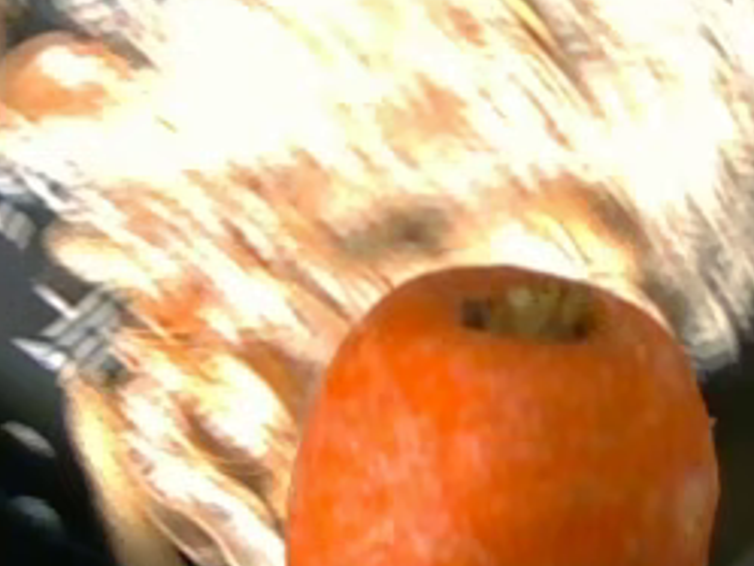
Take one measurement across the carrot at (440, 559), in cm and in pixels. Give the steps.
Real span ~ 3.3 cm
Edges: (289, 559), (704, 559)
Apparent span = 704 - 289 = 415 px
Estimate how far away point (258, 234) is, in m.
0.159
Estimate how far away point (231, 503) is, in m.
0.176
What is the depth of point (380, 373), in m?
0.075
